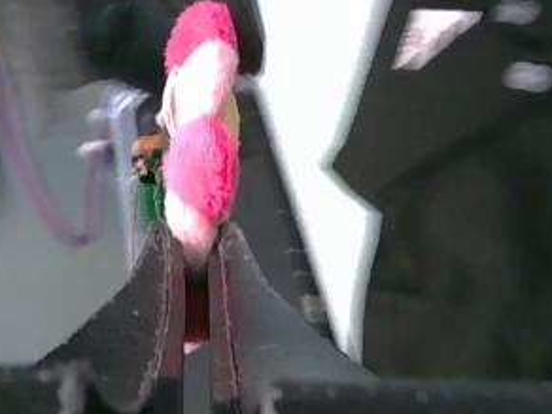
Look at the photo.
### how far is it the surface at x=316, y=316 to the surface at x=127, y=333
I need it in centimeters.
28.4 cm

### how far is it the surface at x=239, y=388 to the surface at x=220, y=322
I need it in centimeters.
2.3 cm

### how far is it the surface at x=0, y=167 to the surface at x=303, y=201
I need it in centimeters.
39.8 cm

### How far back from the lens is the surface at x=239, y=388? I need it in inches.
2.8 in

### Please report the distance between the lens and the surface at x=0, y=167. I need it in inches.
26.8 in

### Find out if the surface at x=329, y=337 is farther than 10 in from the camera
Yep

